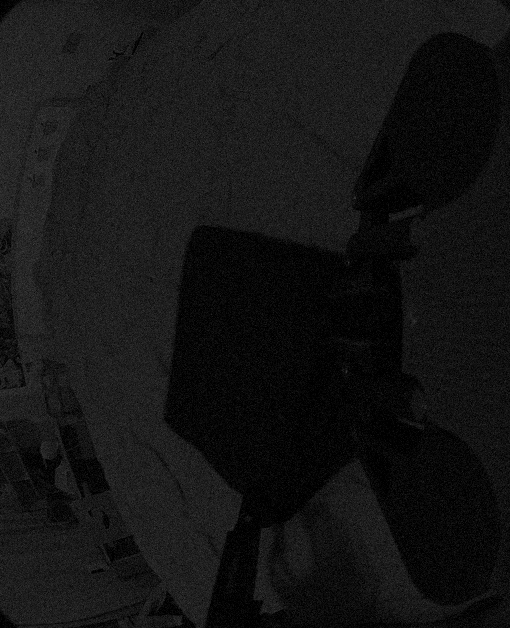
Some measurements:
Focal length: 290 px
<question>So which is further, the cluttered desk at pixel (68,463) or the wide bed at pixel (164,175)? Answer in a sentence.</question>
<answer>The cluttered desk, it's more distant.</answer>
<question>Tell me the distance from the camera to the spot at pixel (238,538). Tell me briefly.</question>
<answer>Roughly 7.1 inches from the viewpoint.</answer>
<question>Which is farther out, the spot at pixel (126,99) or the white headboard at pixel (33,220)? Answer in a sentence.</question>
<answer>The white headboard at pixel (33,220) sits farther back.</answer>
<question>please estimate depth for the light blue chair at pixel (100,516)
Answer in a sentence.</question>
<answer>I'd estimate 54.6 inches.</answer>
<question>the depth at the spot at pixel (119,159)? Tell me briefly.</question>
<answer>Somewhere near 24.2 inches.</answer>
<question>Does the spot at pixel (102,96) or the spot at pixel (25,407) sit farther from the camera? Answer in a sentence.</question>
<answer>The spot at pixel (25,407) is farther.</answer>
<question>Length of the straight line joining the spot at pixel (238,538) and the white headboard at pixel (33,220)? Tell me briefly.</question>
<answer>Somewhere around 74.8 inches.</answer>
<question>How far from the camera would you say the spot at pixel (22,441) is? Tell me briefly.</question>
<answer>Around 63.9 inches.</answer>
